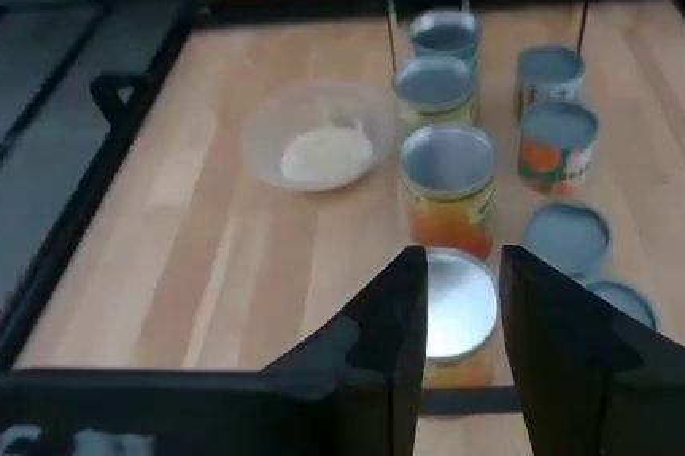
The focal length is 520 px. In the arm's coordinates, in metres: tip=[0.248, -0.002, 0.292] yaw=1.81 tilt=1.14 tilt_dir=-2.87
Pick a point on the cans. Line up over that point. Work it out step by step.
Cans: pixel (447, 178)
Where the gripper would land: below the picture
Gap right in the picture ~ 0.003 m
Gap up in the picture ~ 0.177 m
Picture right, in the arm's axes = (cos(yaw), sin(yaw)) = (cos(1.81), sin(1.81)) = (-0.237, 0.972)
Picture up, in the arm's axes = (-sin(yaw), cos(yaw)) = (-0.972, -0.237)
Move = gap right * picture right + gap up * picture up = 0.003 * (-0.237, 0.972) + 0.177 * (-0.972, -0.237) = (-0.173, -0.039) m
Goal = tip + move = (0.248, -0.002) + (-0.173, -0.039) = (0.075, -0.041) m
Length of the move = sqrt((-0.173)**2 + (-0.039)**2) = 0.177 m
Lined up already (within 0.02 m)? 0.177 >= 0.02, so no
